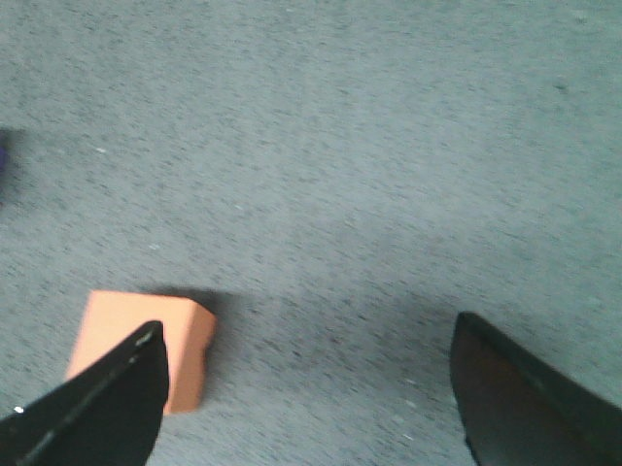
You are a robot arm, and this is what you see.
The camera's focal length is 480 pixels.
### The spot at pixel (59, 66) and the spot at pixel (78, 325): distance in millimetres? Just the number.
221

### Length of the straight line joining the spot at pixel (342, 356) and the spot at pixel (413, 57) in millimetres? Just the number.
252

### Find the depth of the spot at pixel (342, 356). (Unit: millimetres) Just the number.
318

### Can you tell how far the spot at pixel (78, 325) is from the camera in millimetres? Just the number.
328

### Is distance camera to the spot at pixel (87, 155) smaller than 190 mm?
nope

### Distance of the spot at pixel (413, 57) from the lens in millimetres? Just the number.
404

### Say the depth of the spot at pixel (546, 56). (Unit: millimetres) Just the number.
402

